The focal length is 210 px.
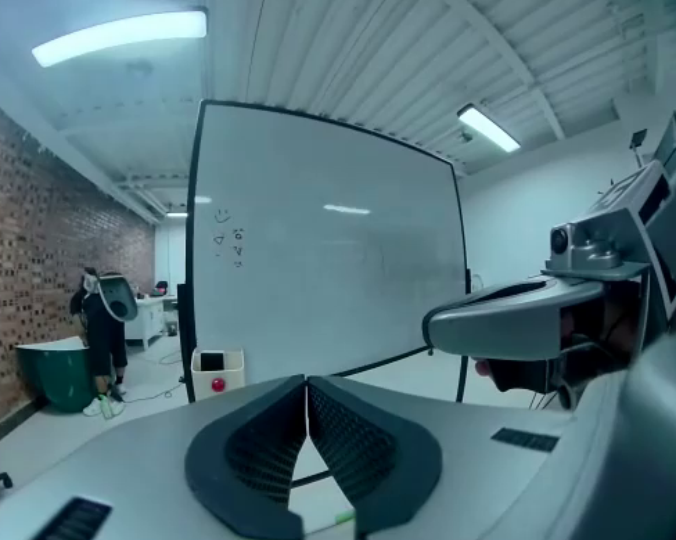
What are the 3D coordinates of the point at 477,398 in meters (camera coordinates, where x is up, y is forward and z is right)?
(-1.108, 1.527, 1.250)

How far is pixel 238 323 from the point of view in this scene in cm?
50.3

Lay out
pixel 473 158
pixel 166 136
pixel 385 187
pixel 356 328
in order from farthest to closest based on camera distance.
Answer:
pixel 473 158 > pixel 166 136 > pixel 385 187 > pixel 356 328

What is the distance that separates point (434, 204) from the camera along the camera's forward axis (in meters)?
0.925

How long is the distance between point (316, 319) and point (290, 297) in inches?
4.19

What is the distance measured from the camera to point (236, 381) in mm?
403

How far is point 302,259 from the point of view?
60.0 cm

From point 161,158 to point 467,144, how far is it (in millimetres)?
4616

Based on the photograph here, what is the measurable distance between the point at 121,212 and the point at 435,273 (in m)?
4.412

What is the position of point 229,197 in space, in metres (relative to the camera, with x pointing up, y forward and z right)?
(0.201, 0.505, -0.292)

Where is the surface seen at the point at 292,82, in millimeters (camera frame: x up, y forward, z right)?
(1939, 1688, -403)

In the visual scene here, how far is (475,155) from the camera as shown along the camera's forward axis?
10.083 ft

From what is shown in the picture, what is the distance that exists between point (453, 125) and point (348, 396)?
11.268 feet

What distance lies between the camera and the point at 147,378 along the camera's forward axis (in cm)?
163.0

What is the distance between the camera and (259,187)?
546 millimetres

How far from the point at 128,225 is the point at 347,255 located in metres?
4.254

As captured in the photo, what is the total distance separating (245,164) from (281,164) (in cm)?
10.9

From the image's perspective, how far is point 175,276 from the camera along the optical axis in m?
3.349

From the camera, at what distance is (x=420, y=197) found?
2.875ft

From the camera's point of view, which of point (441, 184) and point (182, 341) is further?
point (441, 184)

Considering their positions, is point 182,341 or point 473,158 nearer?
point 182,341

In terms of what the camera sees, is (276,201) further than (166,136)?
No

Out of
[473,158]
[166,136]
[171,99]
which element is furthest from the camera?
[473,158]
